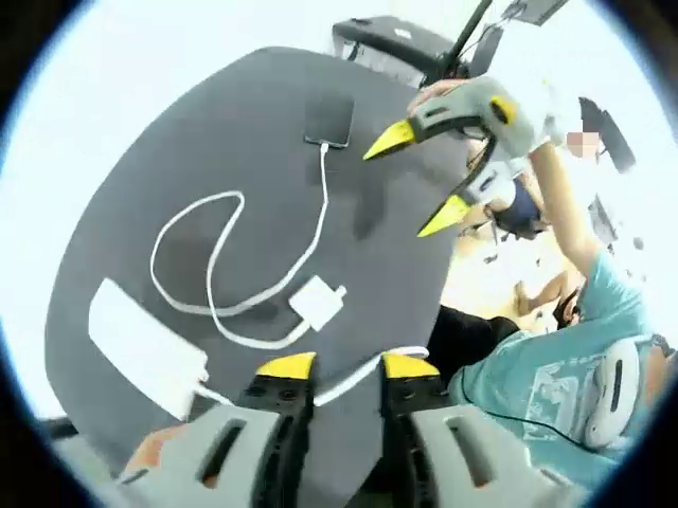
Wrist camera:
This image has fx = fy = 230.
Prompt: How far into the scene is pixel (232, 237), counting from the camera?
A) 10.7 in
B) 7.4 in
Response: A

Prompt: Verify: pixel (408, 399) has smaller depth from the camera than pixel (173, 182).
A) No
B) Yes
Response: B

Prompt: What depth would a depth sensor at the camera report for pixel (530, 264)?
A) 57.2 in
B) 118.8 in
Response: A

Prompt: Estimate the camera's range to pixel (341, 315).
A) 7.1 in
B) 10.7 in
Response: B

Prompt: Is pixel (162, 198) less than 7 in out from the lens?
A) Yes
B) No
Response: B

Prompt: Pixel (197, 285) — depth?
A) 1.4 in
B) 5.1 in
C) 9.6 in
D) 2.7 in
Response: C

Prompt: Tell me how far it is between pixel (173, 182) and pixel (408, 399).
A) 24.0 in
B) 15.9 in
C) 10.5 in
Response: B

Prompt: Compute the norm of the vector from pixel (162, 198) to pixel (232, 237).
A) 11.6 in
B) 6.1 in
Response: B

